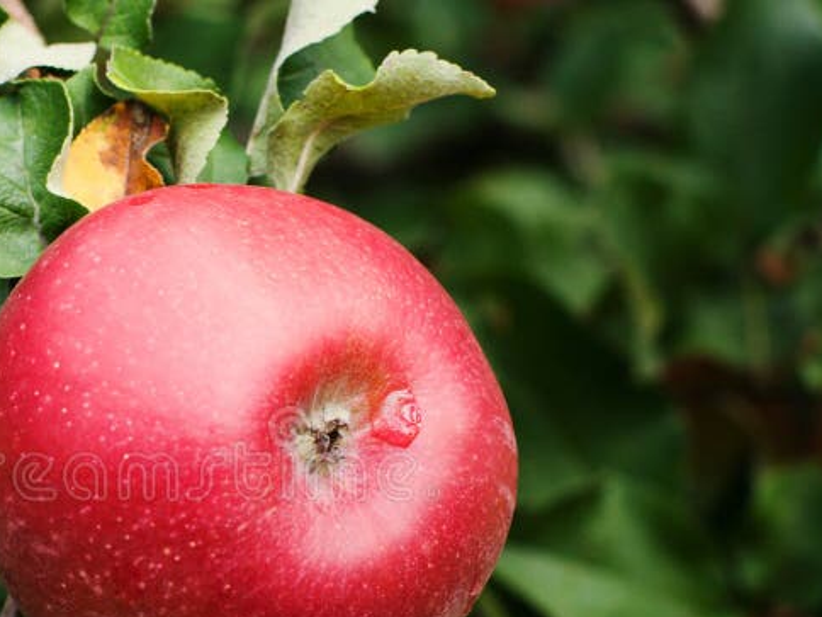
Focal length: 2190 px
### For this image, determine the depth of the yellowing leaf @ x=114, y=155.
approx. 0.329 metres

